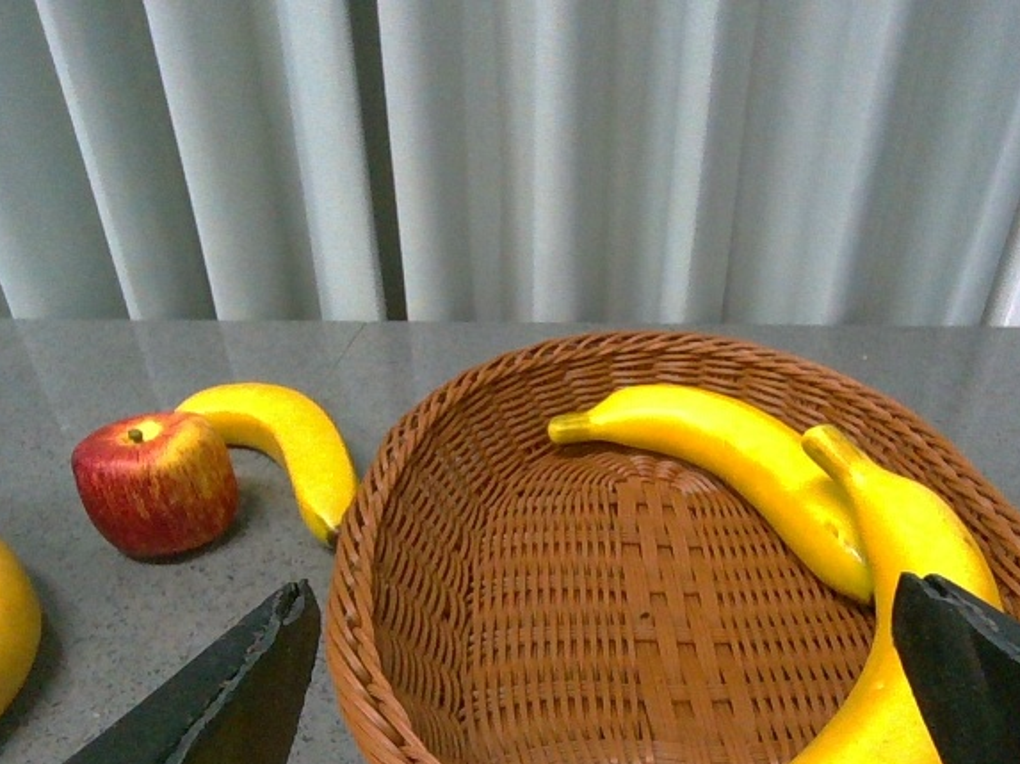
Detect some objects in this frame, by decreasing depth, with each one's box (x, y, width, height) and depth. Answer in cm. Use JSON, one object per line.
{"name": "yellow banana", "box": [178, 383, 180, 164], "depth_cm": 39.5}
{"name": "yellow banana", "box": [548, 385, 324, 219], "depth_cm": 34.6}
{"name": "red apple", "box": [71, 411, 168, 146], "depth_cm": 31.9}

